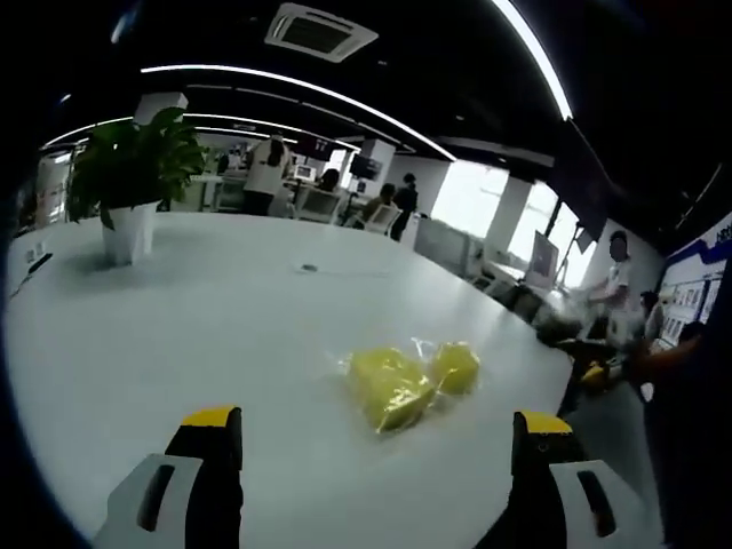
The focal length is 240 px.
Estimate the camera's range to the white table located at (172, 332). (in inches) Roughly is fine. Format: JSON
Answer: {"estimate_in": 9}
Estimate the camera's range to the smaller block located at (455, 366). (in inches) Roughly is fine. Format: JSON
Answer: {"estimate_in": 13}
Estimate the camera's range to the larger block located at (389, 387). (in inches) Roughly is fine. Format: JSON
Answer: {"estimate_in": 10}
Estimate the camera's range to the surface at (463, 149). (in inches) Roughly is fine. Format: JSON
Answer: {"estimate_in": 172}
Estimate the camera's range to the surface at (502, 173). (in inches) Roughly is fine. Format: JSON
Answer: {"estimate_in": 166}
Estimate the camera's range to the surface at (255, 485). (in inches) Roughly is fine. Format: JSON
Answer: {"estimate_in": 5}
